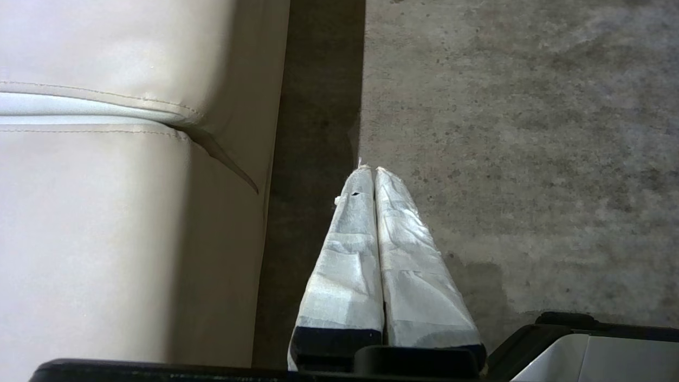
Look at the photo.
In terms of distance from the camera, does the surface at (609, 286) exceed the surface at (44, 280)?
Answer: Yes
What distance is the surface at (601, 300) from the camera at (cm)?
Answer: 61.4 centimeters
Along the viewing direction, how far away is the surface at (282, 30) (cm)?
Answer: 53.2 centimeters
The surface at (219, 356) or the surface at (671, 283): which one is farther away from the camera?
Answer: The surface at (671, 283)
What is the direct line distance between the surface at (219, 356) and the surface at (44, 280) (cm)?
Answer: 15.3 centimeters
